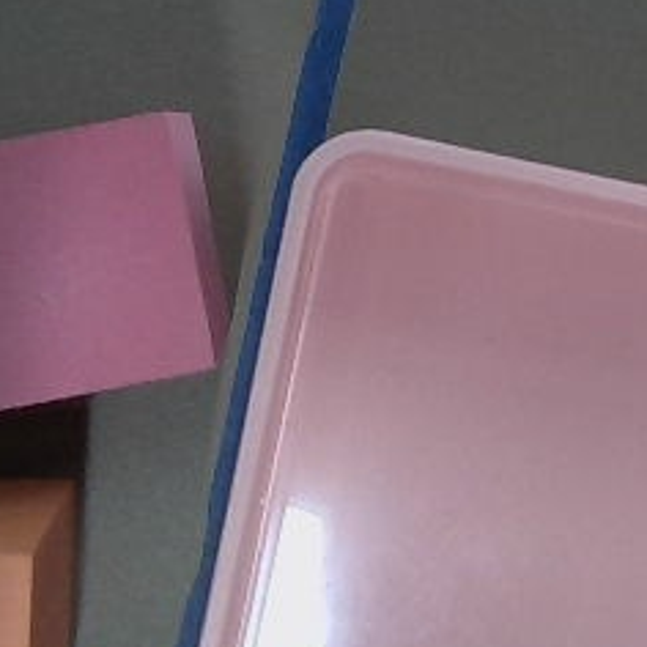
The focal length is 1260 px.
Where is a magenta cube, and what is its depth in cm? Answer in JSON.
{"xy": [69, 261], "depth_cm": 28.0}
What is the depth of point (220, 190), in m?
0.340
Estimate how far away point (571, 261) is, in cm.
35.0
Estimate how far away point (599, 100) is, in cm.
34.8
